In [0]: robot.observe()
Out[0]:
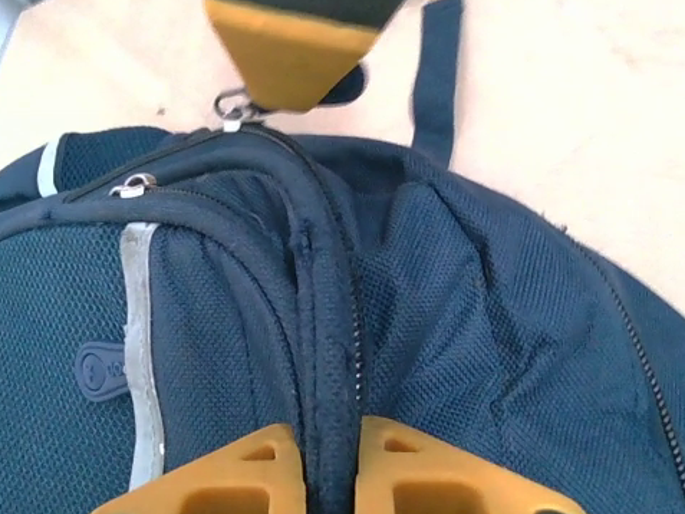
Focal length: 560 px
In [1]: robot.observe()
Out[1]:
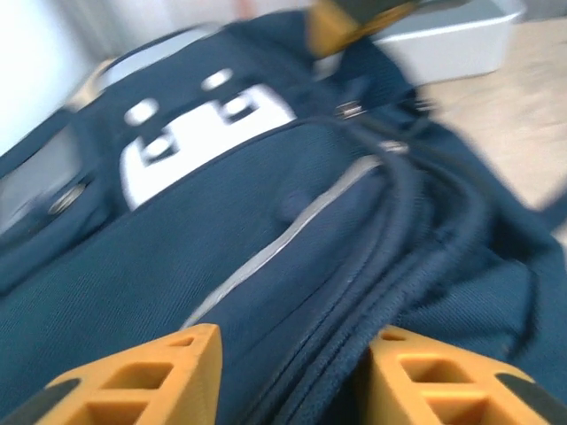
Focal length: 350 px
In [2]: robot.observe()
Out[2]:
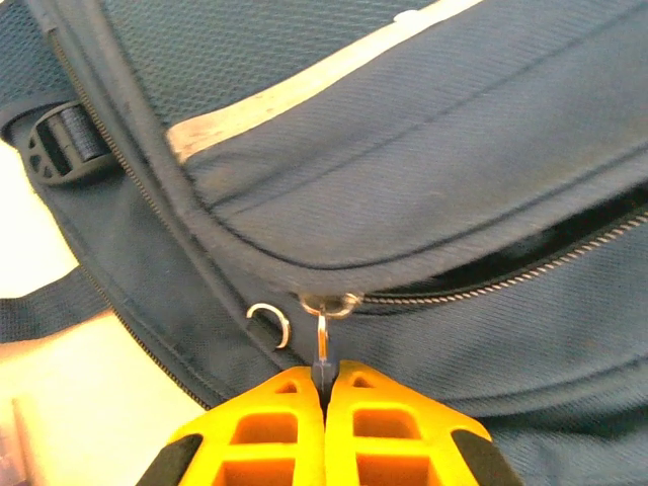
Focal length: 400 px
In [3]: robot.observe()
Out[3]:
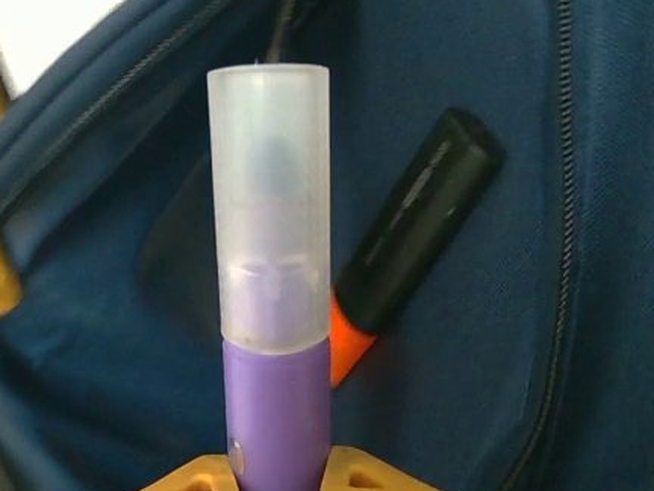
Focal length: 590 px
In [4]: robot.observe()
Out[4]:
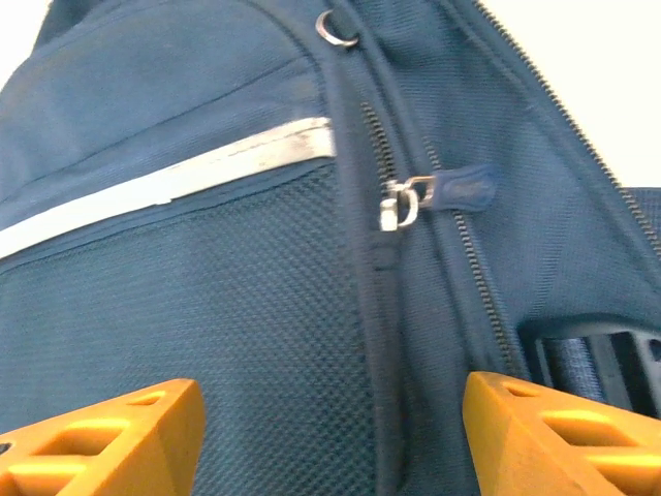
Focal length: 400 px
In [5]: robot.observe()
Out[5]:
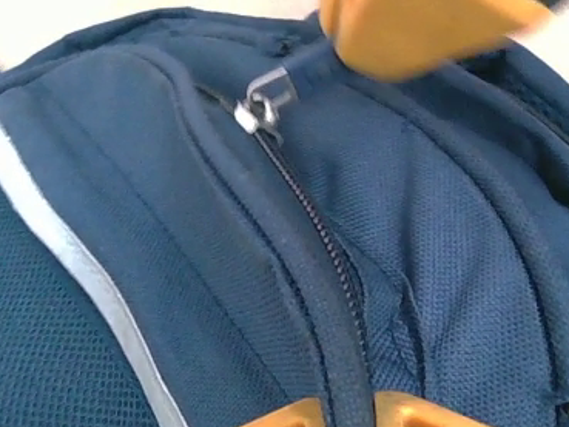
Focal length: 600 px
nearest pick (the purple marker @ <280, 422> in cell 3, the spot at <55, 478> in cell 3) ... purple marker @ <280, 422> in cell 3
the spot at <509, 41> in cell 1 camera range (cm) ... 41.6
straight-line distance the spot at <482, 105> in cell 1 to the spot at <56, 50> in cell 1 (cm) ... 63.6
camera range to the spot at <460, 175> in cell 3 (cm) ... 15.5
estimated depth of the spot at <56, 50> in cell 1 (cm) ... 56.5
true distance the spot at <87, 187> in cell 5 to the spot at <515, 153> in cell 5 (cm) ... 12.1
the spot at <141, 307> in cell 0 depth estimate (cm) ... 12.9
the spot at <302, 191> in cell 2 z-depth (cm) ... 8.1
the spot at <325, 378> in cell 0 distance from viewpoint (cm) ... 8.0
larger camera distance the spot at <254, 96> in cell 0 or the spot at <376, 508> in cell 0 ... spot at <254, 96> in cell 0
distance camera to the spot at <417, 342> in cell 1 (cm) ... 7.6
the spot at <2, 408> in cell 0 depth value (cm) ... 14.2
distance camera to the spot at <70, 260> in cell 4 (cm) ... 15.1
